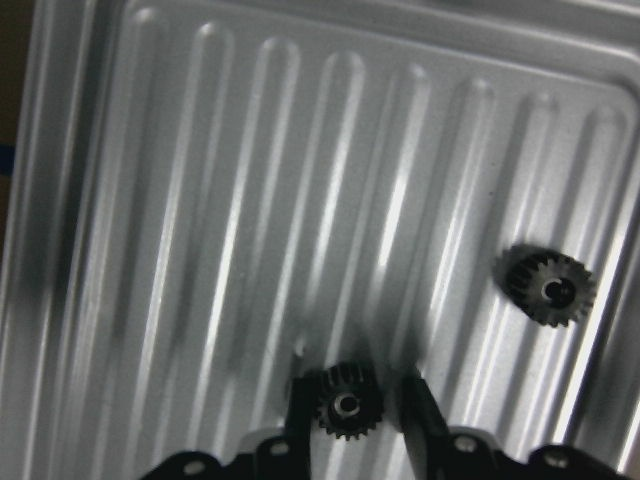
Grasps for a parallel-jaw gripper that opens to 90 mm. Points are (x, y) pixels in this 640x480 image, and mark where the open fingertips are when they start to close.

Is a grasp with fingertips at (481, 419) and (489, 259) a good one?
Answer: No

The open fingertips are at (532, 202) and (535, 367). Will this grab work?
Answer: Yes

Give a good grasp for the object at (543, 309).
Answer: [[509, 346], [584, 223]]

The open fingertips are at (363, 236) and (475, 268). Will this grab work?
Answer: No

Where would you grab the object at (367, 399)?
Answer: [[283, 400], [417, 398]]

